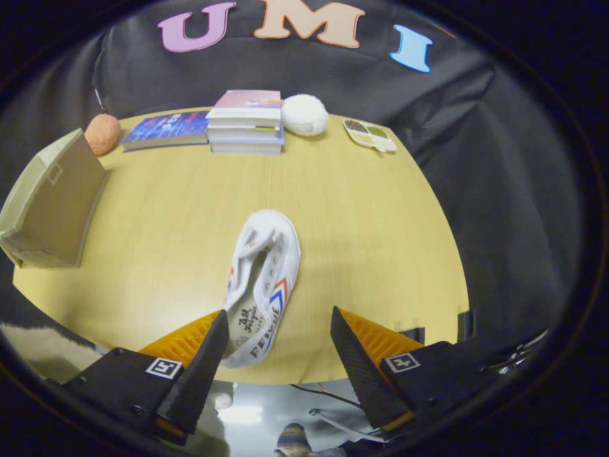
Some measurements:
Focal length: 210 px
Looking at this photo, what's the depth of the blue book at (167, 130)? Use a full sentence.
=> The range from the camera to the blue book at (167, 130) is 15.5 in.
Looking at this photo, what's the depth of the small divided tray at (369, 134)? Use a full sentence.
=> The range from the camera to the small divided tray at (369, 134) is 22.5 in.
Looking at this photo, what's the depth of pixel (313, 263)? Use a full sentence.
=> The range from the camera to pixel (313, 263) is 12.5 in.
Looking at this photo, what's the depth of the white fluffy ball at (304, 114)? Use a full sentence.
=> The range from the camera to the white fluffy ball at (304, 114) is 17.0 in.
